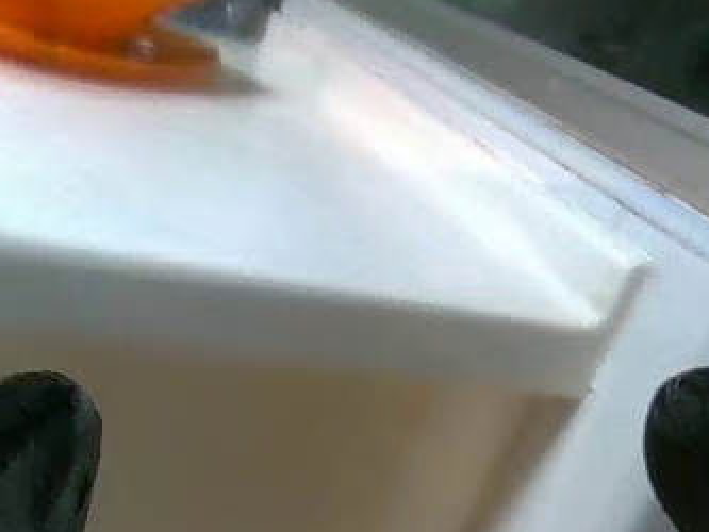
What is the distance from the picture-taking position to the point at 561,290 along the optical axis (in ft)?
1.239

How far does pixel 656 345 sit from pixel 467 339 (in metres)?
0.073

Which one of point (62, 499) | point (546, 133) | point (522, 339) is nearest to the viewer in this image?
point (62, 499)

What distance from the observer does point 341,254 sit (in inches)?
14.02

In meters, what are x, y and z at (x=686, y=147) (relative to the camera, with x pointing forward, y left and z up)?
(0.397, -0.148, 0.052)

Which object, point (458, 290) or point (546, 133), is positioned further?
point (546, 133)

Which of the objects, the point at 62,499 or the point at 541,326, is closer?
the point at 62,499

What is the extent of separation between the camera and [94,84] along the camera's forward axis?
47.7cm

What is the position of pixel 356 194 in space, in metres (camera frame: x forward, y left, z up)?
(0.439, -0.001, 0.035)

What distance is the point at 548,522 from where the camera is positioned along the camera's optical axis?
370 mm

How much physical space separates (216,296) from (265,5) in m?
0.603

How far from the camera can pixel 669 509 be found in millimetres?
98

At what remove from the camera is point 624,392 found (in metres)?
0.349

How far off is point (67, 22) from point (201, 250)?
262 millimetres

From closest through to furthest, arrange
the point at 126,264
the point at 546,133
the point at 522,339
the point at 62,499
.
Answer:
the point at 62,499, the point at 126,264, the point at 522,339, the point at 546,133

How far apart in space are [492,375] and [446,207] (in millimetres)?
130

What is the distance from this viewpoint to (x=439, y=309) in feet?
1.106

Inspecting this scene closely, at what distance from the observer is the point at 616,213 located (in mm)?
382

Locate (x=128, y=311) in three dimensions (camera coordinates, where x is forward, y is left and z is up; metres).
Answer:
(0.295, 0.079, -0.016)

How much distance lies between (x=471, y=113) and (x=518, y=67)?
0.053 metres

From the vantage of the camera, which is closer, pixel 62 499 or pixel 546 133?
pixel 62 499

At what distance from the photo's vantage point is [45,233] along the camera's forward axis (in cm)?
28.6

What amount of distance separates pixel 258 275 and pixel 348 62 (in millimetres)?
402
